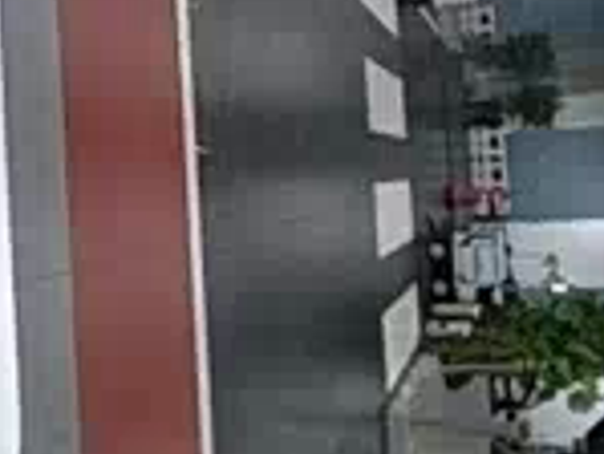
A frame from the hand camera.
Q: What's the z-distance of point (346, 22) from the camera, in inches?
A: roughly 233.8in
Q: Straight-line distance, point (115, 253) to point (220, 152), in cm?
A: roughly 103.7cm
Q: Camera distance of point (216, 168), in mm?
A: roughly 3335mm
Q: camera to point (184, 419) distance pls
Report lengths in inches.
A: roughly 114.1in
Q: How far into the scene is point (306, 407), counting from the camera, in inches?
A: roughly 173.5in
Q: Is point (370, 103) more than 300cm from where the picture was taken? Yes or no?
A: yes
